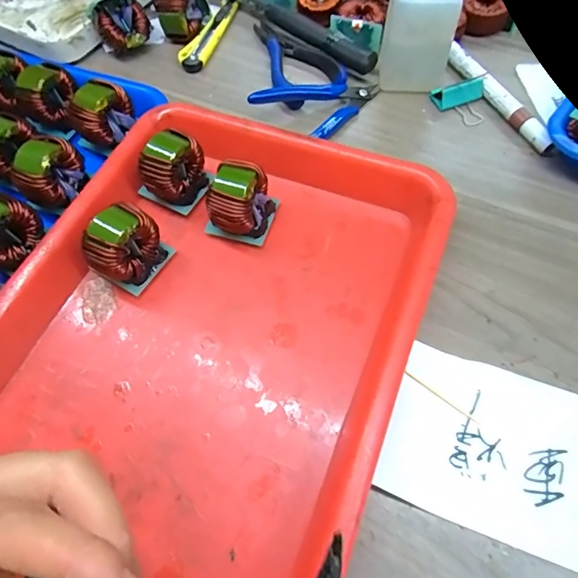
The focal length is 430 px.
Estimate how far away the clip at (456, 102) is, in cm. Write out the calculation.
Endpoints: (429, 96), (482, 96)
Actual size ~ 4.7 cm
Size in pixels = 482 - 429 = 53 px
Distance = focal length * actual size / size in pixels = 430 * 4.7 / 53 = 38.1 cm
